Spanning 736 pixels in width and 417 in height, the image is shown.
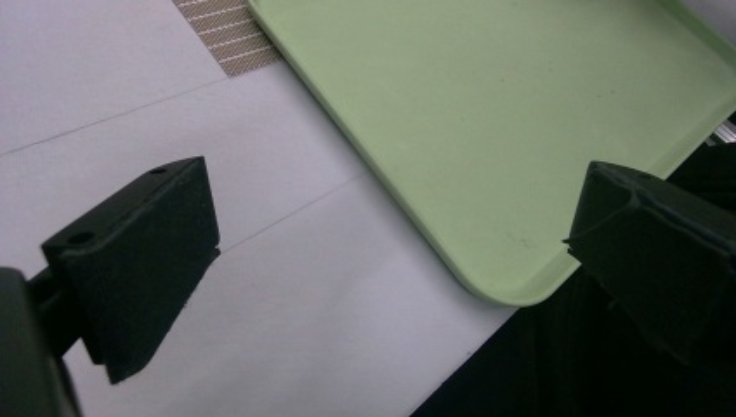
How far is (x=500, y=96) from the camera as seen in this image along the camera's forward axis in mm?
261

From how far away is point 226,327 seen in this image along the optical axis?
0.527ft

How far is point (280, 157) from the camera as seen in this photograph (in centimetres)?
20.4

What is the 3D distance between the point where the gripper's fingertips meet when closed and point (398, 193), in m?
0.095

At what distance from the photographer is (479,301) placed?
0.195 m

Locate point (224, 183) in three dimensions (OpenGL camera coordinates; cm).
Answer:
(-7.2, 1.3, -18.9)

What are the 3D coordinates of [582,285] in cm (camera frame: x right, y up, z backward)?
(12.1, -4.3, -21.2)

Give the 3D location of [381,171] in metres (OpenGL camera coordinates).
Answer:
(0.007, 0.020, -0.205)

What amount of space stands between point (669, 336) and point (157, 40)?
0.856 ft

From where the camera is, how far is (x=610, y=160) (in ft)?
0.851

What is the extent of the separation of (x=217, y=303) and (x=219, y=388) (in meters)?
0.034

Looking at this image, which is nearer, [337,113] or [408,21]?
[337,113]

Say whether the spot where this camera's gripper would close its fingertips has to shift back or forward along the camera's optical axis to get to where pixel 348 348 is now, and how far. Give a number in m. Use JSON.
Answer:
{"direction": "forward", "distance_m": 0.061}

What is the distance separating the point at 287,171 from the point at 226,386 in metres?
0.105

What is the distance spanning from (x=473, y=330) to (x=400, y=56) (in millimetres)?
180

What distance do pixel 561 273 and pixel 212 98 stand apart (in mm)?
214

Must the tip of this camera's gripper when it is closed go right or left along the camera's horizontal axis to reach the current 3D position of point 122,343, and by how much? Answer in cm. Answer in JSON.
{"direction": "left", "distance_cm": 4.6}

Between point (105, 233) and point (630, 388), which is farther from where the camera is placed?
point (630, 388)

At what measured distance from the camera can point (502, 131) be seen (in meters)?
0.247

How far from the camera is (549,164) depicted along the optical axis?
0.801 feet

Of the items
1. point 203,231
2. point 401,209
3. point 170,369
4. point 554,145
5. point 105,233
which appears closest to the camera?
point 105,233

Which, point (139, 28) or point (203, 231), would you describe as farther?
point (139, 28)

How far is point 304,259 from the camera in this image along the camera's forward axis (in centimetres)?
18.2

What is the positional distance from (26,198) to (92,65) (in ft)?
0.267

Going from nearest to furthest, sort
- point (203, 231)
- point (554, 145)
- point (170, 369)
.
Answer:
point (203, 231), point (170, 369), point (554, 145)

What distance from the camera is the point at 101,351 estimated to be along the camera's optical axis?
6.1 centimetres

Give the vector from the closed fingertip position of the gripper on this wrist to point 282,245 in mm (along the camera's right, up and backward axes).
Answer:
(-46, -23, -75)
